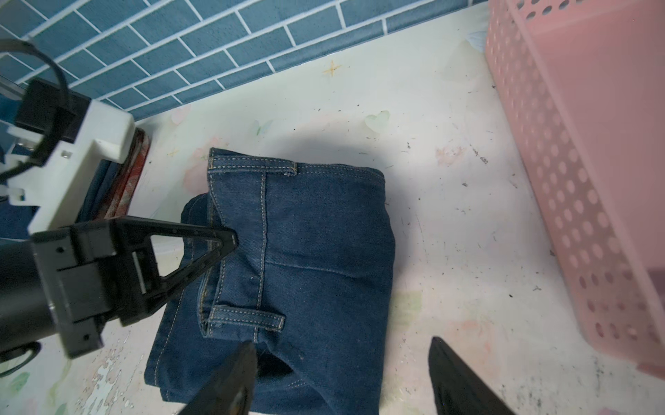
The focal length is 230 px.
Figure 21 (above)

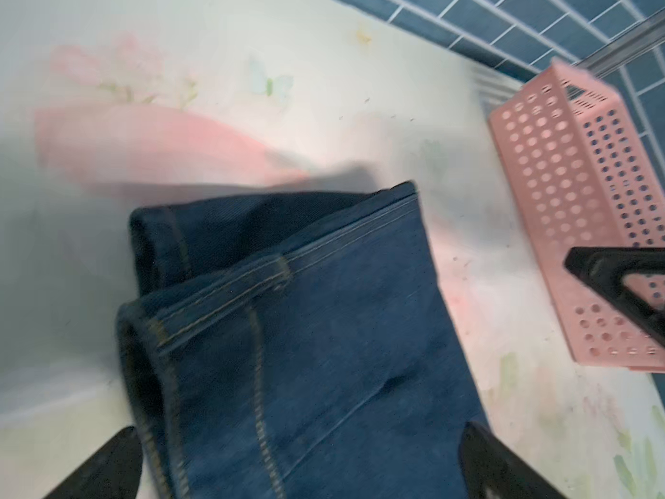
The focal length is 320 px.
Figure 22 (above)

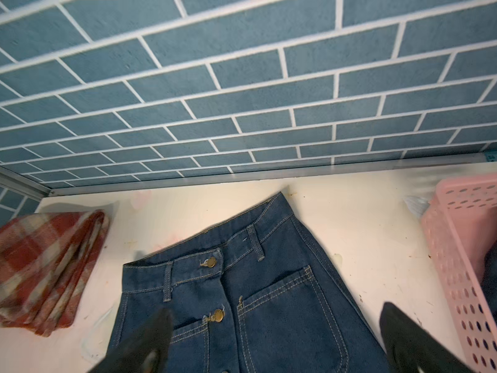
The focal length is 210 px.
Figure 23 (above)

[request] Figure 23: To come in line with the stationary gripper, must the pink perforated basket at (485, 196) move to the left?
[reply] yes
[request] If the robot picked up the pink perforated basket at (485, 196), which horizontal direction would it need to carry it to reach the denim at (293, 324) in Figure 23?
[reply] left
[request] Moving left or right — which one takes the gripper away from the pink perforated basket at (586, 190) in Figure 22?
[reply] left
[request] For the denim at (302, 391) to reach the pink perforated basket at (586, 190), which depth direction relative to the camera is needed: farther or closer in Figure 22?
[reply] farther
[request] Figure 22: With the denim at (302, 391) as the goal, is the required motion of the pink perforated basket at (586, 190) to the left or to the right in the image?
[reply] left
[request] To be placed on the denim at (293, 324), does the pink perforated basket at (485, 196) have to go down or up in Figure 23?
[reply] down
